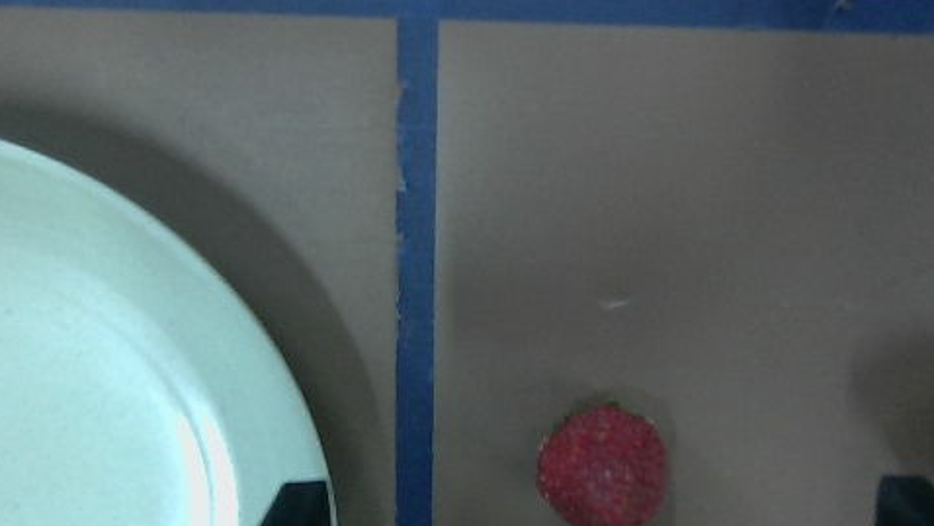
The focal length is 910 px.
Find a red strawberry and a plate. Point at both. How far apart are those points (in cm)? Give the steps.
Red strawberry: pixel (604, 458), depth ~ 20.9 cm
Plate: pixel (104, 427), depth ~ 22.9 cm
Offset in the image plane ~ 12.4 cm
Depth offset = 22.9 - 20.9 = 2.0 cm
Straight-line distance = sqrt(offset in the image plane**2 + depth offset**2) = sqrt(12.4**2 + 2.0**2) = 12.6 cm
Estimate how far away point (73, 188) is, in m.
0.200
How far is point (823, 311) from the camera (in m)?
0.229
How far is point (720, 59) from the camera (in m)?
0.215
